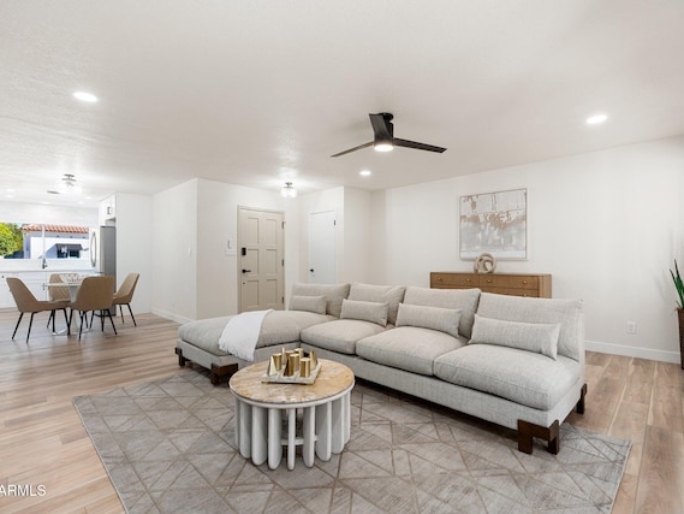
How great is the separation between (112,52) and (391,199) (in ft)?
16.3

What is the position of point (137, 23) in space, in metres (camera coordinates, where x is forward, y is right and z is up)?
(1.94, -1.10, 1.25)

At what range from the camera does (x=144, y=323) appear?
6.16m

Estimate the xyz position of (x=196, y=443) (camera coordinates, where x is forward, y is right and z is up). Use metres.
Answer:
(2.20, -0.88, -1.13)

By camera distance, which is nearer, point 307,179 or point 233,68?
point 233,68

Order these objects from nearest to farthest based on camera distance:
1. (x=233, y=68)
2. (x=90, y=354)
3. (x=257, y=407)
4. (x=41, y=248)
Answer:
(x=257, y=407) < (x=233, y=68) < (x=90, y=354) < (x=41, y=248)

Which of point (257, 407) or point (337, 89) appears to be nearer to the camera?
point (257, 407)

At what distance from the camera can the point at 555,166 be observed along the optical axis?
15.2ft

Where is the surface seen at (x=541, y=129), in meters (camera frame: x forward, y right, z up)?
(3.55, 1.98, 1.26)

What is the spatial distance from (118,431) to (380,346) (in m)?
1.91

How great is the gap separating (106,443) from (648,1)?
3.83 metres

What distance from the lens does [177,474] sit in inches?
74.4

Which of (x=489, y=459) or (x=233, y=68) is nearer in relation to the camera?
(x=489, y=459)

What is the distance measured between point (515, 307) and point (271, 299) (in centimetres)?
485

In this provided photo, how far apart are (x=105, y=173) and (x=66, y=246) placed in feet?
17.2

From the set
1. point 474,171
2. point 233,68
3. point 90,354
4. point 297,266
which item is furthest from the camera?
point 297,266

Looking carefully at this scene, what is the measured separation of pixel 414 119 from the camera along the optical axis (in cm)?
329

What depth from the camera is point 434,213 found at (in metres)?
5.93

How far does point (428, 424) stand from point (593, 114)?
9.85 feet

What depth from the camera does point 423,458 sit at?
80.3 inches

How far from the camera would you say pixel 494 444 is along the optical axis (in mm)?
2178

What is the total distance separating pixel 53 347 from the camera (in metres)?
4.53

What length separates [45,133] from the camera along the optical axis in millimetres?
3638
